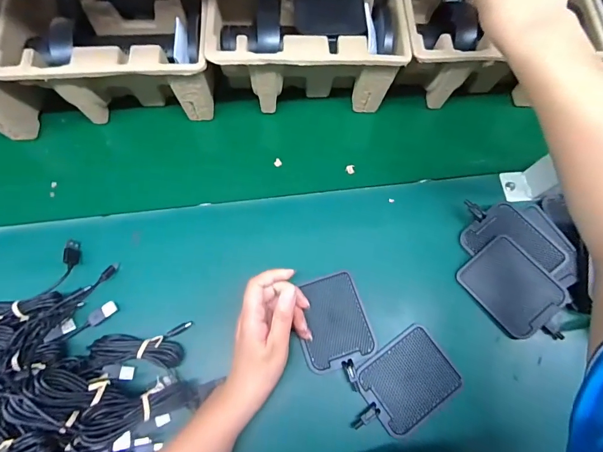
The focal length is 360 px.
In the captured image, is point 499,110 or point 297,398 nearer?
point 297,398

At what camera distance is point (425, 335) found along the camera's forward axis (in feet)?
1.290

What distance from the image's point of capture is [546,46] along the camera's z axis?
0.889 feet

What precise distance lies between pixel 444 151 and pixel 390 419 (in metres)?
0.369

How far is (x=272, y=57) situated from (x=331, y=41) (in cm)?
7.1

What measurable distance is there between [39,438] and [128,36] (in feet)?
1.419

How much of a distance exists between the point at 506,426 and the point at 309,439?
20.6cm

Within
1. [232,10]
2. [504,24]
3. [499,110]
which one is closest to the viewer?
[504,24]

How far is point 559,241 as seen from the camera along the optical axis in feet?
1.347

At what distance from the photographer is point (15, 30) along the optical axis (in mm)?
401

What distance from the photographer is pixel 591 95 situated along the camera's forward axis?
261mm

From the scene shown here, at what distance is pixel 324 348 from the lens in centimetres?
39.2

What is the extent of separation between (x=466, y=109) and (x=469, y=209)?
6.54 inches

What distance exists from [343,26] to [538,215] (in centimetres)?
31.7

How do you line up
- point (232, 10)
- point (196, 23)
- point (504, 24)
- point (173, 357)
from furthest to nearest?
point (232, 10)
point (196, 23)
point (173, 357)
point (504, 24)

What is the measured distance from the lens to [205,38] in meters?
0.386

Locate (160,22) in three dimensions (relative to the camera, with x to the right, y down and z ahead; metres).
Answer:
(-0.167, -0.241, 0.425)

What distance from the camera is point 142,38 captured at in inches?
17.44

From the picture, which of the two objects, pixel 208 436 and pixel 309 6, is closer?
pixel 208 436

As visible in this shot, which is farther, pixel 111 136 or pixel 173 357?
pixel 111 136

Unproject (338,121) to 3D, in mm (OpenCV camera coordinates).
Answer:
(55, -156, 533)

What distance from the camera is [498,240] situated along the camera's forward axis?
0.421 meters

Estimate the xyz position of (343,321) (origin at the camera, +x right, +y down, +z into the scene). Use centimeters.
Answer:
(4.7, 10.7, 40.2)
